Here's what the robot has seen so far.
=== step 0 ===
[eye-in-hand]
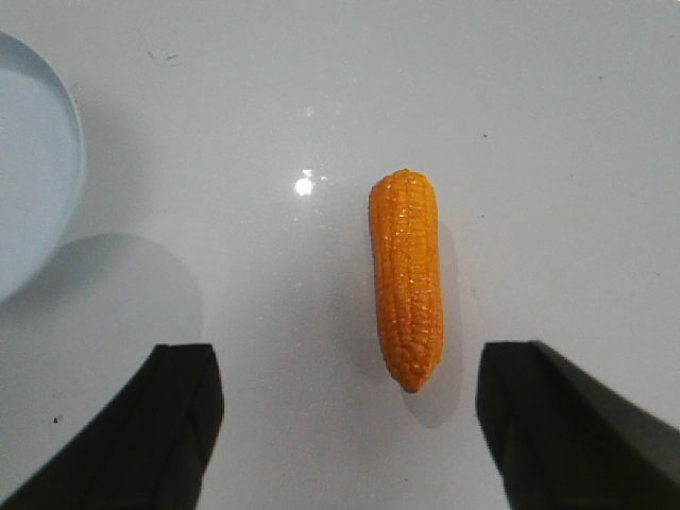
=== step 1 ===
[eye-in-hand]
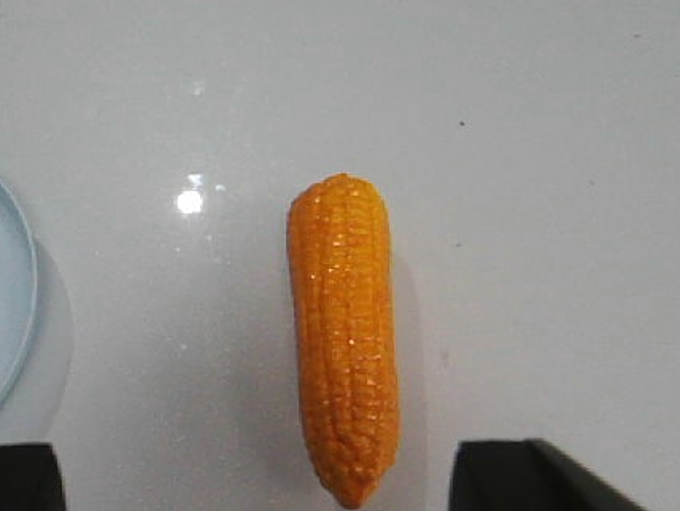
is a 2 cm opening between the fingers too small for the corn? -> Yes.
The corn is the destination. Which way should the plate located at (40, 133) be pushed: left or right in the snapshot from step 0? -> right
